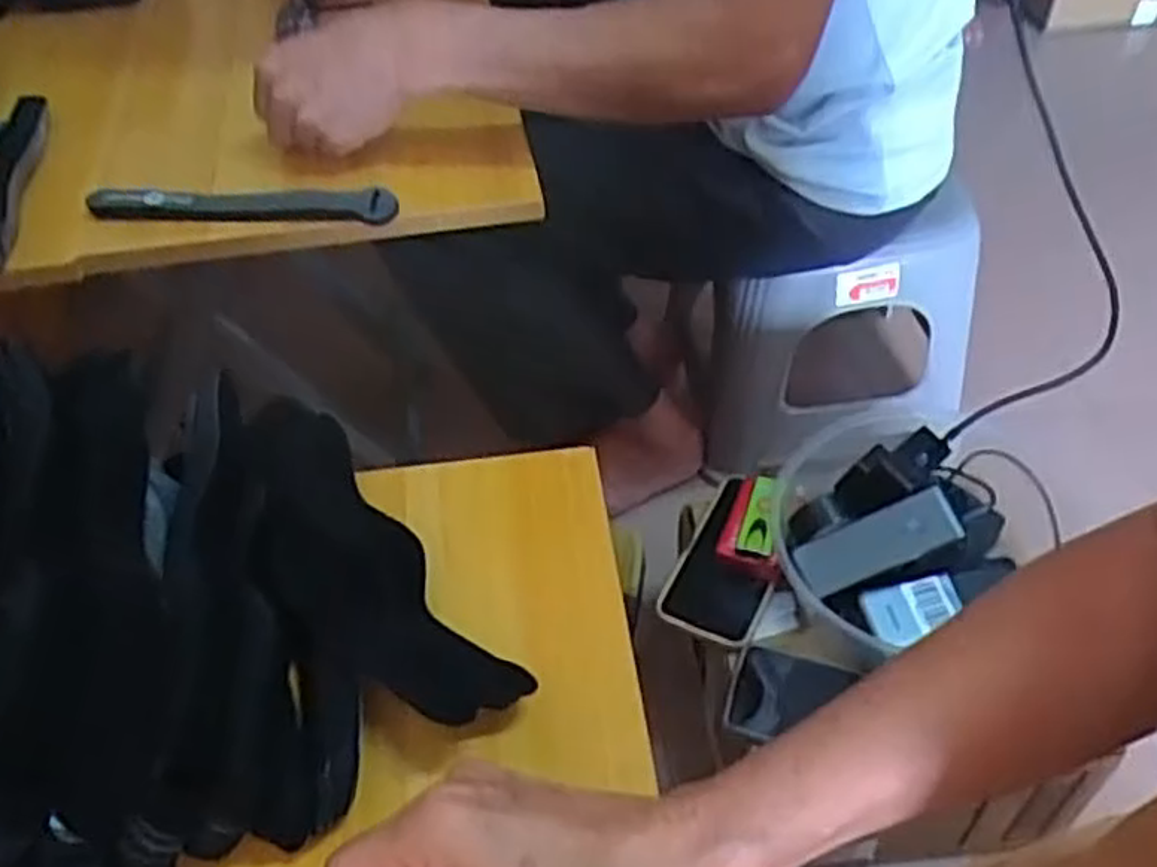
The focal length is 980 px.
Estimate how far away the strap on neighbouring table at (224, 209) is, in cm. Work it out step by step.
Opposite edges: (86, 205), (398, 205)
True size: about 20.1 cm
Apparent size = 398 - 86 = 312 px
Distance from the camera = focal length * true size / apparent size = 980 * 20.1 / 312 = 63.1 cm
